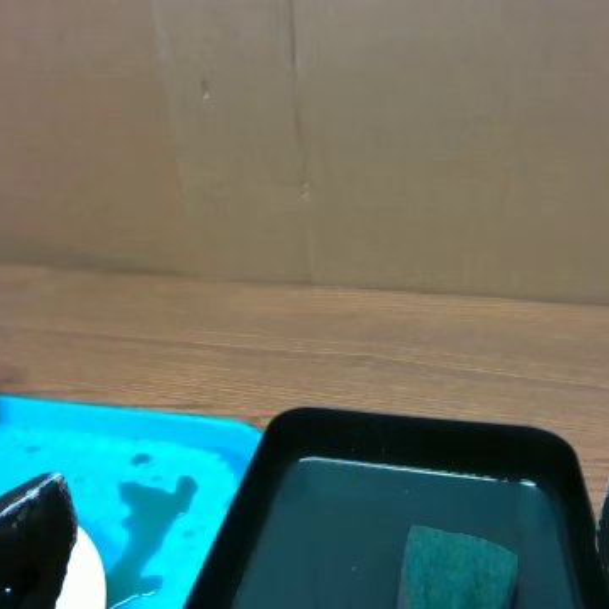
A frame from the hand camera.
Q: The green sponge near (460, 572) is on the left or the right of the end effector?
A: right
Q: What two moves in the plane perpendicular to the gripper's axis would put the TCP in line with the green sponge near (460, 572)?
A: right 60 millimetres, down 156 millimetres
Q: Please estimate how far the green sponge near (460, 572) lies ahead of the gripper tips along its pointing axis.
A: 113 millimetres
